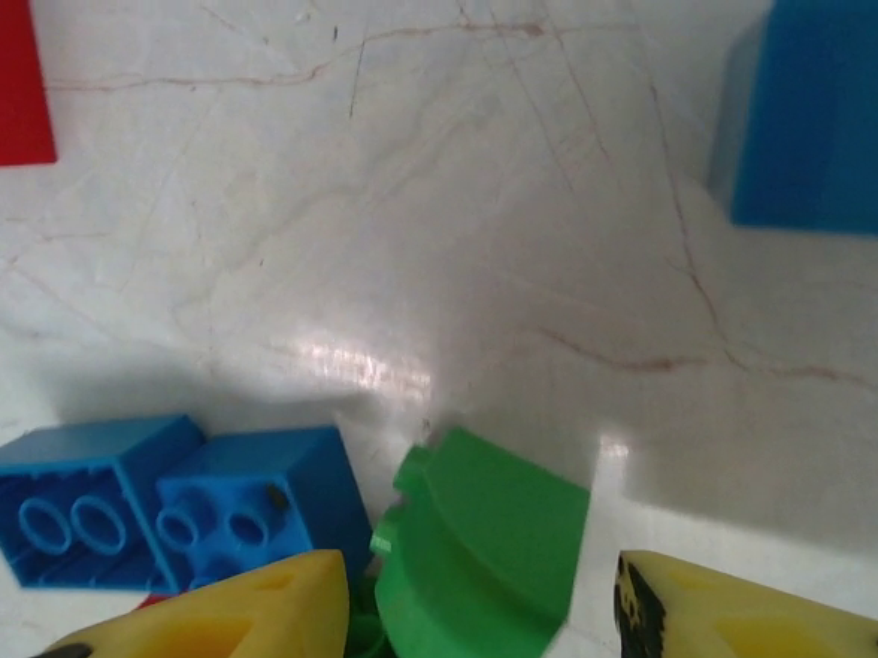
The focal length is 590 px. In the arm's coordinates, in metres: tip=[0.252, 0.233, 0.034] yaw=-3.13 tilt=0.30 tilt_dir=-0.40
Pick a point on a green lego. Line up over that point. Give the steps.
Green lego: pixel (480, 545)
Where the gripper would land: (480, 581)
Offset right in the picture ≈ 0.001 m
Offset up in the picture ≈ 0.008 m
Picture right, in the arm's axes = (cos(yaw), sin(yaw)) = (cos(-3.13), sin(-3.13)) = (-1.000, -0.012)
Picture up, in the arm's axes = (-sin(yaw), cos(yaw)) = (0.012, -1.000)
Move = offset right · picture right + offset up · picture up = 0.001 · (-1.000, -0.012) + 0.008 · (0.012, -1.000) = (-0.001, -0.008) m
Target = tip + move = (0.252, 0.233) + (-0.001, -0.008) = (0.251, 0.225) m
Distance to move = √((-0.001)² + (-0.008)²) = 0.008 m
Lined up before the move (within 0.02 m)? 0.008 < 0.02, so yes
